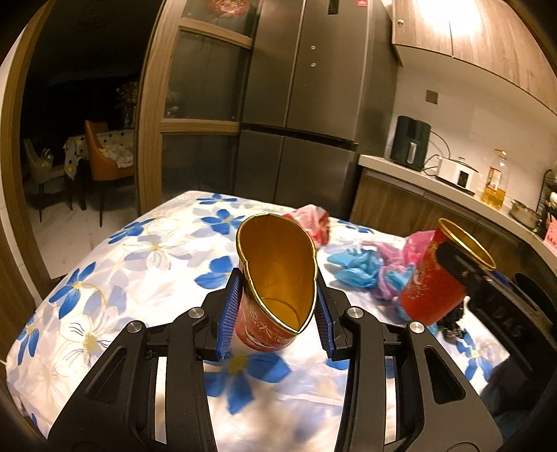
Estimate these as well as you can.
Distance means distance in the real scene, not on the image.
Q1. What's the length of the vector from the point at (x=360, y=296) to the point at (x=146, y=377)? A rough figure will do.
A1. Approximately 283 millimeters.

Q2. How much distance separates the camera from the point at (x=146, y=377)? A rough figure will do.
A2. Approximately 48 millimeters.

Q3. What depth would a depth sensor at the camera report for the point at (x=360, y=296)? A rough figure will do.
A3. Approximately 272 millimeters.

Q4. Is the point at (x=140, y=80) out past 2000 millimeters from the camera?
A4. No.

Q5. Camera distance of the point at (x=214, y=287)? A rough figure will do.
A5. Approximately 239 millimeters.

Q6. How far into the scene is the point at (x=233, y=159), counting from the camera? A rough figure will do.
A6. Approximately 1325 millimeters.

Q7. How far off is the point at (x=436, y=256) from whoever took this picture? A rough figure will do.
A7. Approximately 128 millimeters.

